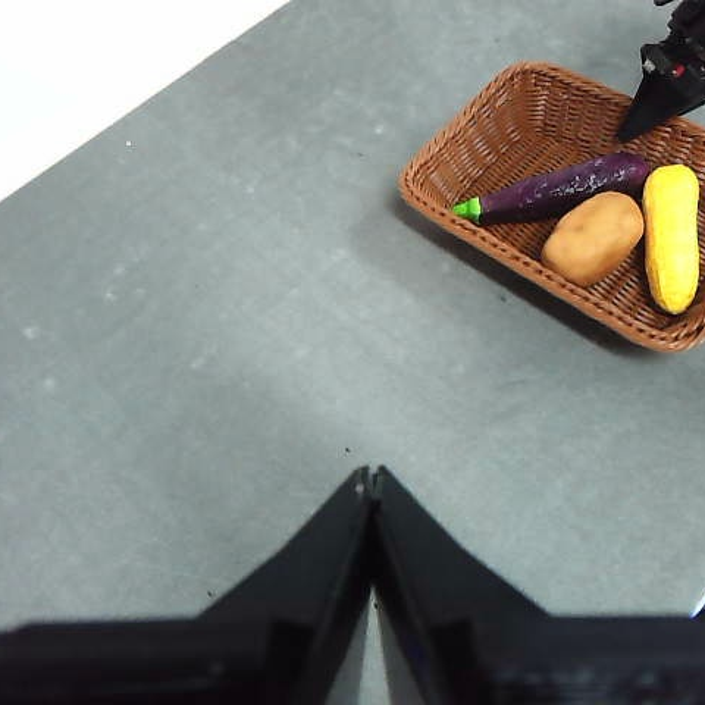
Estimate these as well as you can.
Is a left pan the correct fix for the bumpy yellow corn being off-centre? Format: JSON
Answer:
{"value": "no"}
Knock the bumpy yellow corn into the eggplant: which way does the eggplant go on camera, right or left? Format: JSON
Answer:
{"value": "left"}
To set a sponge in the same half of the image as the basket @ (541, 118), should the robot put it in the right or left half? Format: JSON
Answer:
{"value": "right"}
